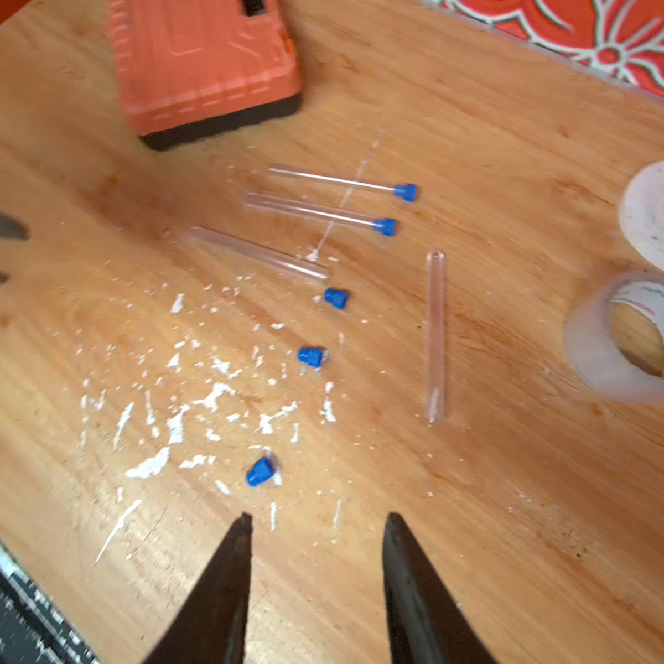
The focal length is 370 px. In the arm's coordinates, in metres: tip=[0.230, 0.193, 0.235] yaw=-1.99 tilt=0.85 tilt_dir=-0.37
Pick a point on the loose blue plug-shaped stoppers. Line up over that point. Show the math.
Loose blue plug-shaped stoppers: pixel (311, 355)
Spot straight below the gripper: (333, 501)
Error right in the picture ≈ -0.019 m
Error up in the picture ≈ 0.111 m
Picture right, in the arm's axes = (cos(yaw), sin(yaw)) = (cos(-1.99), sin(-1.99)) = (-0.407, -0.913)
Picture up, in the arm's axes = (-sin(yaw), cos(yaw)) = (0.913, -0.407)
Move = error right * picture right + error up * picture up = -0.019 * (-0.407, -0.913) + 0.111 * (0.913, -0.407) = (0.109, -0.028) m
New position = tip + move = (0.230, 0.193) + (0.109, -0.028) = (0.339, 0.165) m
Length of the move = sqrt(0.109^2 + (-0.028)^2) = 0.113 m
Lined up before the move (within 0.02 m)? 0.113 >= 0.02, so no
